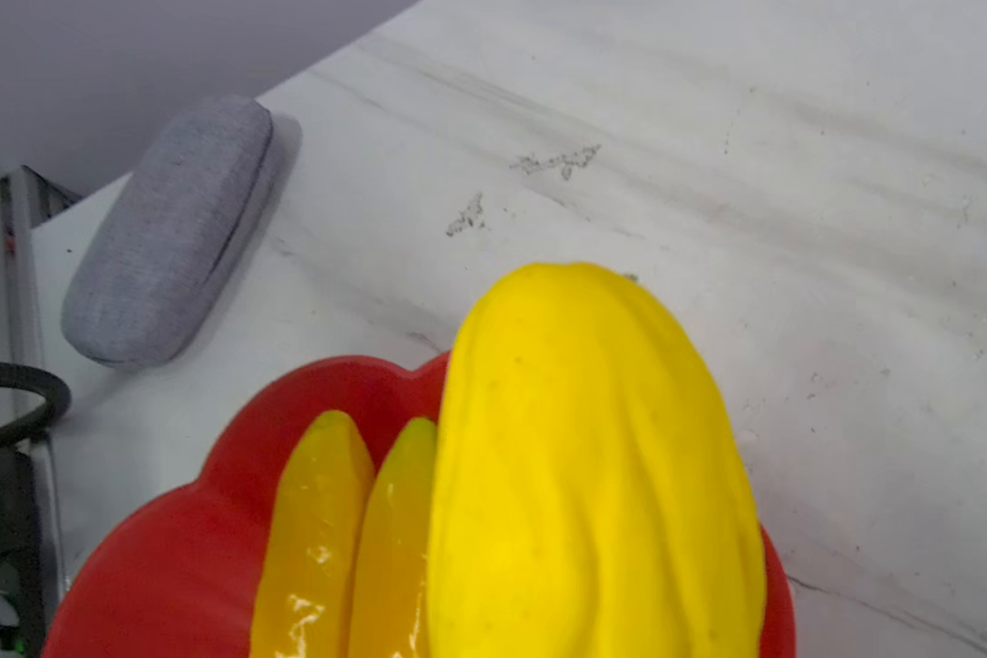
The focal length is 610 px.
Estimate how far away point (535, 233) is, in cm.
30.3
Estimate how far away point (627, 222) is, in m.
0.295
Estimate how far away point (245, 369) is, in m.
0.304
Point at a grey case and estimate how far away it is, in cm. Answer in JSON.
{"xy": [168, 234], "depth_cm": 30.9}
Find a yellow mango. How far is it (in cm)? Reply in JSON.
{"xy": [587, 580], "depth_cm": 7.3}
